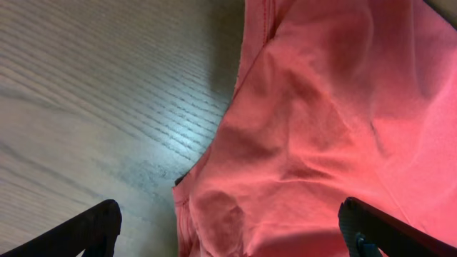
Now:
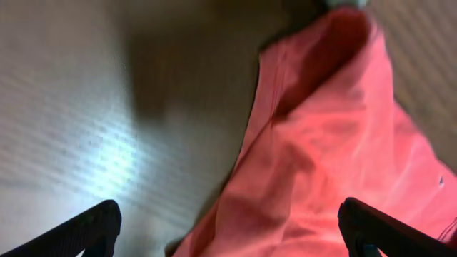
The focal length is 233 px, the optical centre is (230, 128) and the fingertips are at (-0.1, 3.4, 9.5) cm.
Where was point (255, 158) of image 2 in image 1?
[249, 86]
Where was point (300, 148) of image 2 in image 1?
[298, 73]
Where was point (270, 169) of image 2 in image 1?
[266, 98]
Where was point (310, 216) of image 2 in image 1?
[314, 151]
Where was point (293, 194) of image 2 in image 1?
[291, 124]
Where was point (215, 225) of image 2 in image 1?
[211, 153]
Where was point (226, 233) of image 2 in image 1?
[217, 159]
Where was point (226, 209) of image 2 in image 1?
[220, 139]
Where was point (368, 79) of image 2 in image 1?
out of view
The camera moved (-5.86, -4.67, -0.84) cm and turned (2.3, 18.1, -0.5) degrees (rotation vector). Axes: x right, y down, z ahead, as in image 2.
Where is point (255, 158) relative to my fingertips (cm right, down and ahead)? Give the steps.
In image 1: (249, 86)
Lens distortion: small
Corrected for the turn = (249, 86) rotated by (-2.3, -18.1, 0.5) degrees = (175, 95)
Disparity in x = 175 − 255 = -80 px
Pixels from centre = 175 − 230 = -55 px
Depth = (focal length × move right − pixels from centre × move ahead) ÷ disparity = (233 × (-5.86) − (-55) × (-0.84)) ÷ (-80) = (-1365.38 − 46.2) ÷ (-80) = -1411.58 ÷ (-80) = 17.6 cm
Right of the camera = (x − centre x) × depth ÷ focal length = (255 − 230) × 17.6 ÷ 233 = 1.9 cm
Down from the camera = (y − centre y) × depth ÷ focal length = (158 − 128) × 17.6 ÷ 233 = 2.3 cm
Offset = (right, down, depth) − fingertips = (1.9, 2.3, 17.6) − (-0.1, 3.4, 9.5) = (2.0, -1.1, 8.1) cm
Is that point where the fingertips would close? no
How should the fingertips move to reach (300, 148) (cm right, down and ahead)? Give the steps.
In image 1: (298, 73)
Lens distortion: small
Corrected for the turn = (298, 73) rotated by (-2.3, -18.1, 0.5) degrees = (223, 85)
Disparity in x = 223 − 300 = -77 px
Pixels from centre = 223 − 230 = -7 px
Depth = (focal length × move right − pixels from centre × move ahead) ÷ disparity = (233 × (-5.86) − (-7) × (-0.84)) ÷ (-77) = (-1365.38 − 5.88) ÷ (-77) = -1371.26 ÷ (-77) = 17.8 cm
Right of the camera = (x − centre x) × depth ÷ focal length = (300 − 230) × 17.8 ÷ 233 = 5.3 cm
Down from the camera = (y − centre y) × depth ÷ focal length = (148 − 128) × 17.8 ÷ 233 = 1.5 cm
Offset = (right, down, depth) − fingertips = (5.3, 1.5, 17.8) − (-0.1, 3.4, 9.5) = (5.4, -1.9, 8.3) cm
Is that point where the fingertips would close? no
